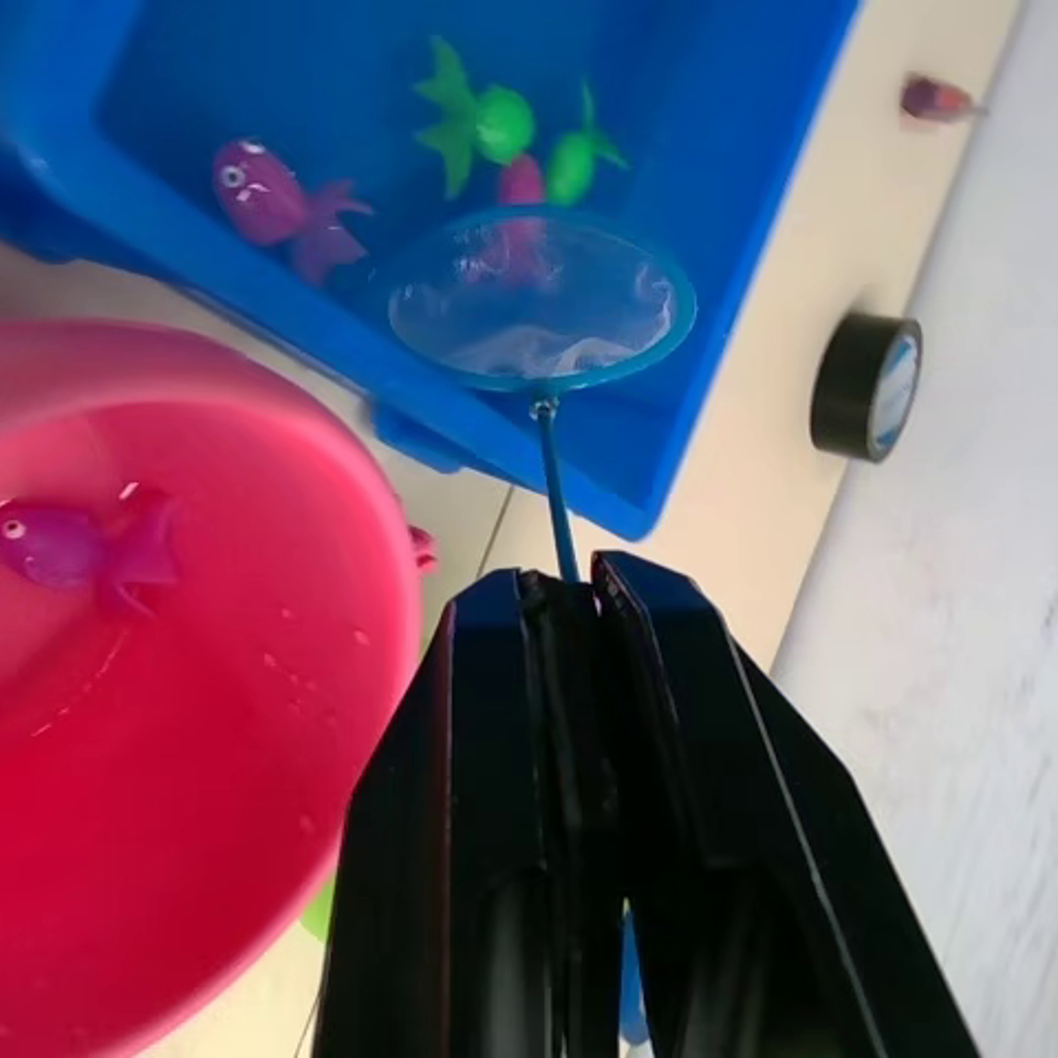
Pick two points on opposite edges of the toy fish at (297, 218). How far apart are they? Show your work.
Physical size ≈ 3.6 cm
Endpoints: (214, 182), (360, 245)
Size in the image = √((360 − 214)² + (245 − 182)²) = 159 px
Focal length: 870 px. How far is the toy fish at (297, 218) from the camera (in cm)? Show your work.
Depth = focal length × physical size ÷ size in the image = 870 × 3.6 ÷ 159 = 19.7 cm
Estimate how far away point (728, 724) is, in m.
0.063
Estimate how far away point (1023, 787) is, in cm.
55.1
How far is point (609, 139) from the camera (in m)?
0.262
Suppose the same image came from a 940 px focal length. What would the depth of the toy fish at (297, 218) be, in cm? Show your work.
Depth = focal length × physical size ÷ size in the image = 940 × 3.6 ÷ 159 = 21.3 cm
